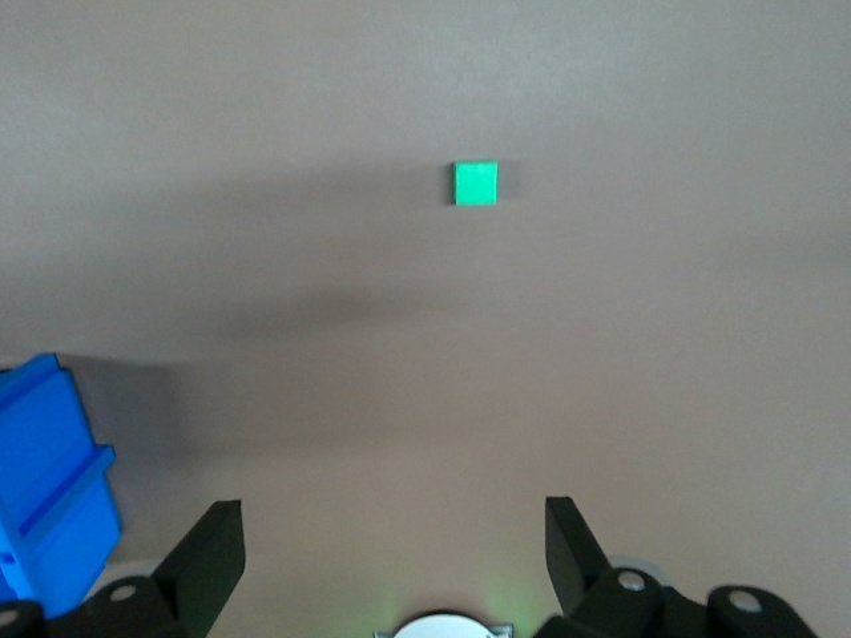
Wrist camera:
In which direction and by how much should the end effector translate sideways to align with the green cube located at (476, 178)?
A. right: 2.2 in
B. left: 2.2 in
A
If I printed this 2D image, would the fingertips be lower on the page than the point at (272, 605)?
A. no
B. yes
A
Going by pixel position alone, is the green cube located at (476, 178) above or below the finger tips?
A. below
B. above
B
